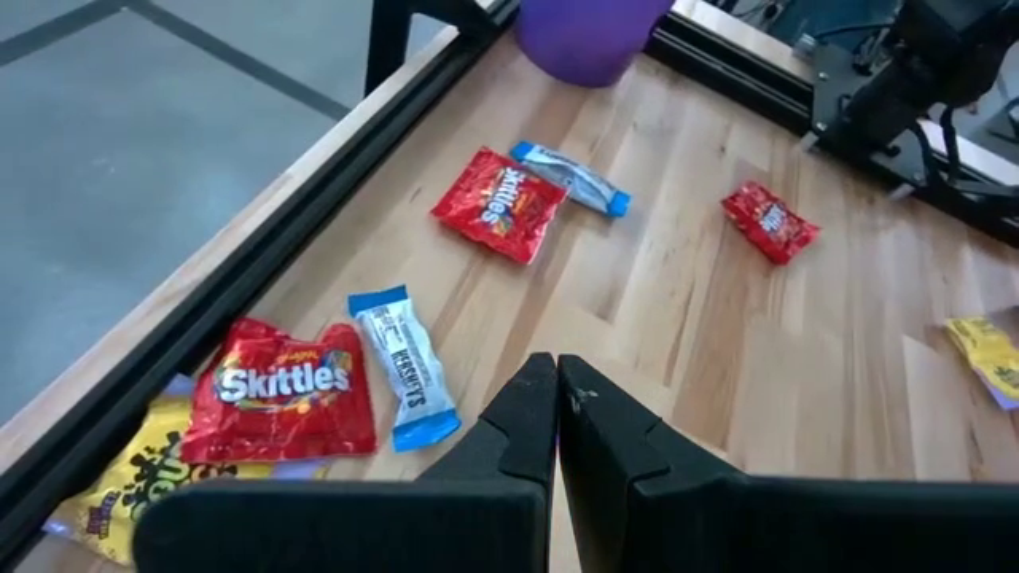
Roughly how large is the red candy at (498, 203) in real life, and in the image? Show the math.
Actual size ≈ 7.0 cm
Edges: (457, 180), (545, 230)
Size in pixels = √((545 − 457)² + (230 − 180)²) = 101 px
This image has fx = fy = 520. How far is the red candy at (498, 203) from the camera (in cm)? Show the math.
Depth = focal length × actual size / size in pixels = 520 × 7.0 / 101 = 36.0 cm
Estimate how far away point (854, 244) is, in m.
0.452
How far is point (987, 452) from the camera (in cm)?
36.3
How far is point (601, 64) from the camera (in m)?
0.443
